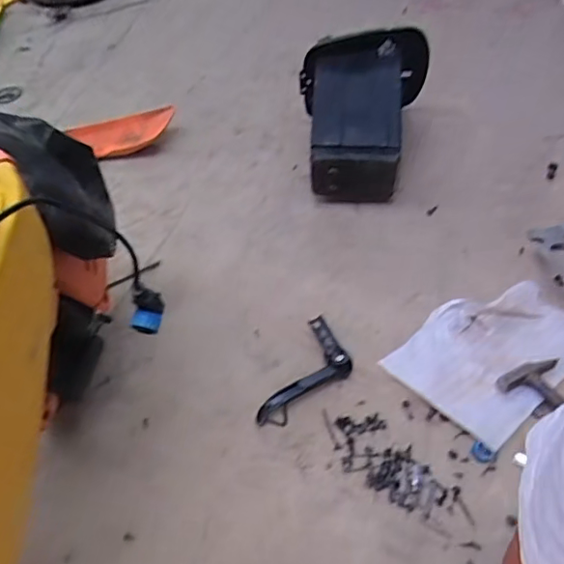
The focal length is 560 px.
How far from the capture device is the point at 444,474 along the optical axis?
2.874ft

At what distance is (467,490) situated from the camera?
86.3 cm

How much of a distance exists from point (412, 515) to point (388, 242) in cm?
58.1

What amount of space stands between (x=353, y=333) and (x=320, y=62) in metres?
0.680

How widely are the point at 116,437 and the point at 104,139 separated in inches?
33.23

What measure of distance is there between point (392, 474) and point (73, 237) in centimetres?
59.3

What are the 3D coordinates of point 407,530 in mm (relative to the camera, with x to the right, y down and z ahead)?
(186, 370, 831)

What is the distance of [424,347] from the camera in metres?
1.028

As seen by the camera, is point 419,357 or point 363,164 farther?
point 363,164

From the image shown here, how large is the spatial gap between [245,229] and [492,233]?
1.749ft

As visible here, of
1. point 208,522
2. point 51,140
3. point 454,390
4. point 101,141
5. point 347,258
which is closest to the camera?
point 51,140

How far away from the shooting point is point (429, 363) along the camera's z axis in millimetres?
1006

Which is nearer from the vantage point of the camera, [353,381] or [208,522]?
[208,522]

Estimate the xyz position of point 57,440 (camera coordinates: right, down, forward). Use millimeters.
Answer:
(-379, 268, 941)

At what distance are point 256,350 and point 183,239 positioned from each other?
1.101 ft

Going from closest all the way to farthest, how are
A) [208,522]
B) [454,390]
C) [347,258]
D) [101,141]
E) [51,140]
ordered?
[51,140]
[208,522]
[454,390]
[347,258]
[101,141]

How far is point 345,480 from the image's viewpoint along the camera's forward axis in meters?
0.882

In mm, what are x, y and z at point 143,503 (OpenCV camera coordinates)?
(-214, 342, 862)

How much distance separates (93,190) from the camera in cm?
78.1

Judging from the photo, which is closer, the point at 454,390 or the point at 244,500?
the point at 244,500

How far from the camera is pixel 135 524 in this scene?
84.6 cm

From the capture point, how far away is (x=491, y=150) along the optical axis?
1.482 metres

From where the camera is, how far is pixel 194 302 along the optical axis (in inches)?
43.71
